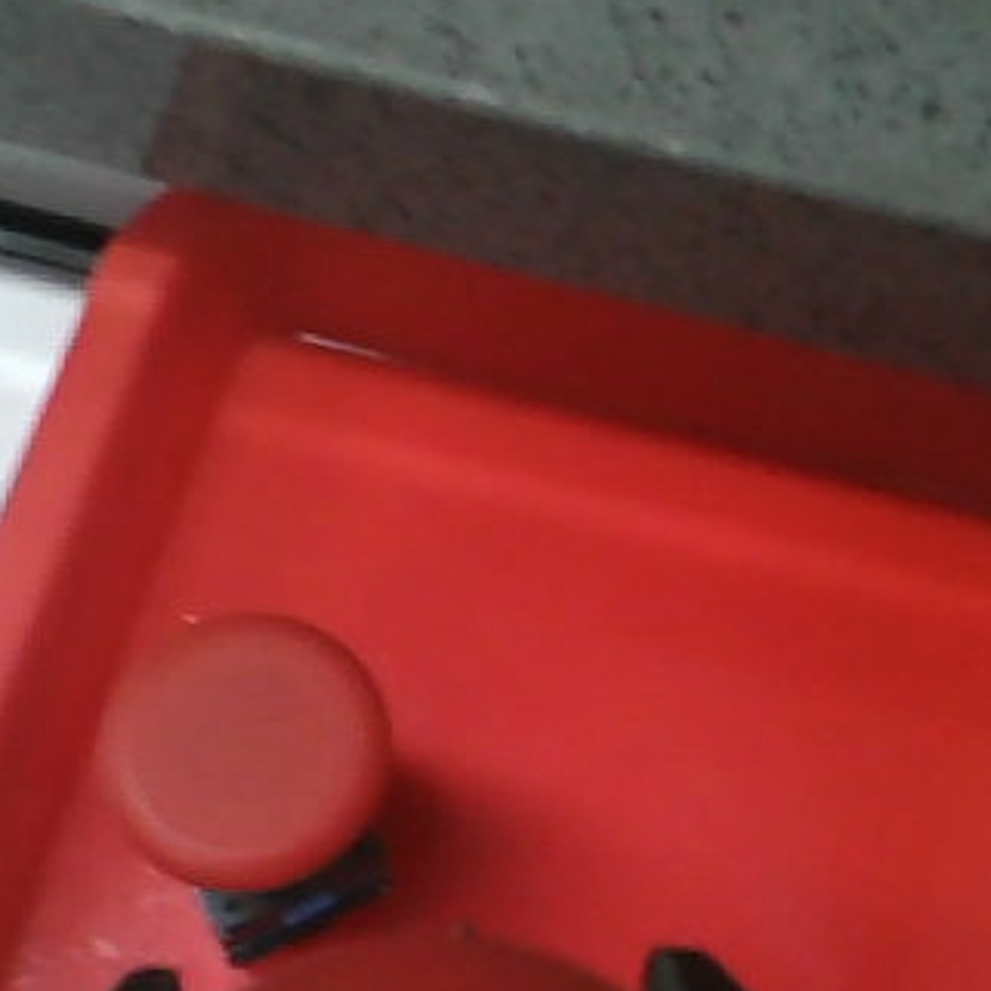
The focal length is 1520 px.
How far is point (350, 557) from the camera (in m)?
0.289
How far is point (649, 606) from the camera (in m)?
0.289
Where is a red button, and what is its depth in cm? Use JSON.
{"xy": [248, 727], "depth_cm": 20.0}
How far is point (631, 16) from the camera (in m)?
0.223
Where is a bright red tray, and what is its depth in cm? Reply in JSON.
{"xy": [961, 711], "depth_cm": 28.6}
